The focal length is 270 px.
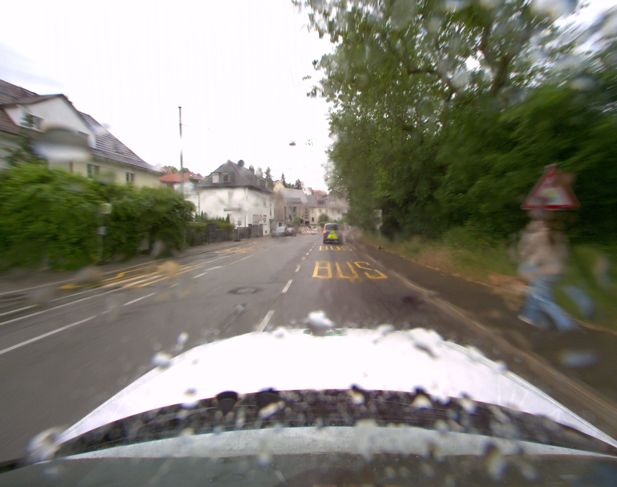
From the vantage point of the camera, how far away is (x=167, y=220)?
1637 cm

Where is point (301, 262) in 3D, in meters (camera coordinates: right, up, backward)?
(-0.30, -0.82, -12.05)

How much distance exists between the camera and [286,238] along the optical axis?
34752mm

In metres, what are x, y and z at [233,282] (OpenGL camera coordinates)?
(-2.11, -1.08, -7.78)

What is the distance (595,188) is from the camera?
22.7 feet

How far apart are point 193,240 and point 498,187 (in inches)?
773

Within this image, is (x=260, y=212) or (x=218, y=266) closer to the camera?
(x=218, y=266)

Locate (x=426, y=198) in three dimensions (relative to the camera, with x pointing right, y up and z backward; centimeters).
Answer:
(613, 226, -1327)

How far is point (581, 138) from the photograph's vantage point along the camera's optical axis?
5859mm

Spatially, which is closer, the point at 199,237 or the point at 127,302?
the point at 127,302

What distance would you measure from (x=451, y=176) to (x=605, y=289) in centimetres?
602

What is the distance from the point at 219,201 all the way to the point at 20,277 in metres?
31.7

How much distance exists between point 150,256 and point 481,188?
49.2 feet

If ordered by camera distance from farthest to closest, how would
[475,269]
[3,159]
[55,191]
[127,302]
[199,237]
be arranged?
[199,237] → [3,159] → [55,191] → [475,269] → [127,302]

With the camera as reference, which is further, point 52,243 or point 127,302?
point 52,243

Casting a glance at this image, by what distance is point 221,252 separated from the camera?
18.1m

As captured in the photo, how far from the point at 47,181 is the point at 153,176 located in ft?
66.2

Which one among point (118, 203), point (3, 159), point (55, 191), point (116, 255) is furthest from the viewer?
point (3, 159)

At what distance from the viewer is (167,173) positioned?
29.9 meters

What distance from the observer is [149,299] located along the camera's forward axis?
244 inches

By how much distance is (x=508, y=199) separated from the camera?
662 cm

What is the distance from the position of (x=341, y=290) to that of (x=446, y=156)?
505 cm

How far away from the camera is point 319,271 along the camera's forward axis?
9.44 m
